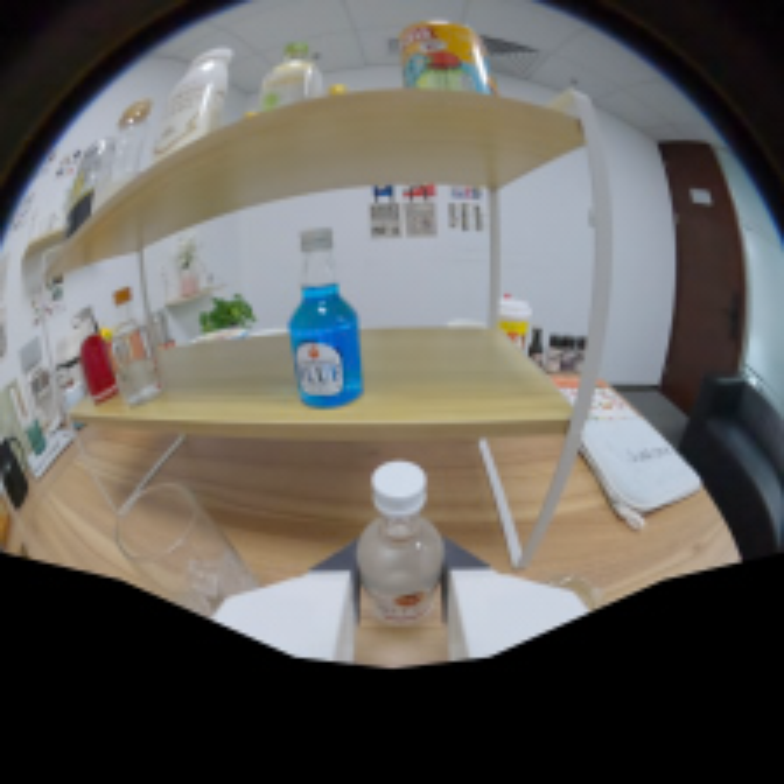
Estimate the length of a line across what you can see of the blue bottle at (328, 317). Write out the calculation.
Real span: about 3.4 cm
Edges: (293, 320), (356, 316)
Span in pixels = sqrt((356 - 293)^2 + (320 - 316)^2) = 63 px
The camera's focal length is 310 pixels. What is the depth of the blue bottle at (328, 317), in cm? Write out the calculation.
Depth = focal length * real span / span in pixels = 310 * 3.4 / 63 = 16.7 cm
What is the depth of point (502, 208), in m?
1.600
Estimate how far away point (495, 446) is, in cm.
39.0
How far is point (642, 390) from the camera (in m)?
2.061
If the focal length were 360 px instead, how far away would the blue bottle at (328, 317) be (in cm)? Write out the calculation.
Depth = focal length * real span / span in pixels = 360 * 3.4 / 63 = 19.4 cm
